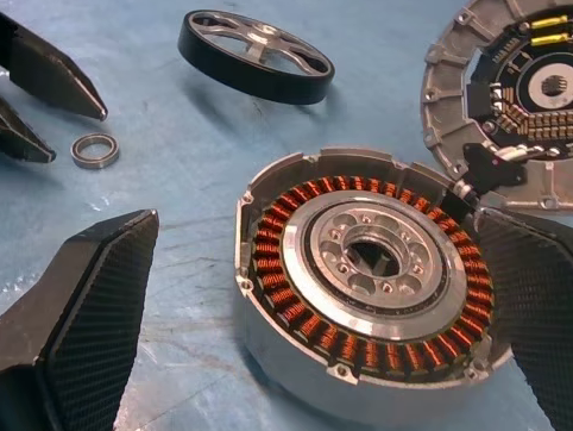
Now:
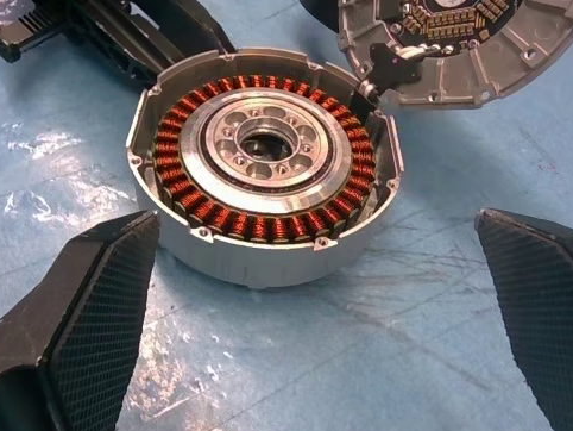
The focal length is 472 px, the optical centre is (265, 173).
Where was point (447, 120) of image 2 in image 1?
hidden
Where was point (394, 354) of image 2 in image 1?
[246, 396]
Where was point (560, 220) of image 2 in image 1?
hidden
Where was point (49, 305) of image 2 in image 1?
on the gripper
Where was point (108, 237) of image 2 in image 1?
on the gripper
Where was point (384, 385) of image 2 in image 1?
[232, 430]
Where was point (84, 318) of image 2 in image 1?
on the gripper
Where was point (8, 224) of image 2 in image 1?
out of view
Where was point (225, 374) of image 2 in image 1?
out of view
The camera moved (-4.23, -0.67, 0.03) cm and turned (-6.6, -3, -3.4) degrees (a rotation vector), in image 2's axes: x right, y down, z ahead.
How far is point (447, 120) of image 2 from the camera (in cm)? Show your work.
Match in image 1: hidden, so can't triangulate
Depth ≈ 22.1 cm
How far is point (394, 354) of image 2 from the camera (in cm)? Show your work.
Match in image 1: (246, 396)
Lens distortion: small
Without the rotation = (246, 396) rotated by (6.6, 3, 3.4) degrees = (260, 332)
Shift in x = 260 − 394 = -134 px
Pixels from centre = 260 − 265 = -5 px
Depth = (focal length × move right − pixels from centre × move ahead) / shift = (472 × (-4.23) − (-5) × 0.03) / (-134) = (-1996.56 − (-0.15)) / (-134) = -1996.41 / (-134) = 14.9 cm
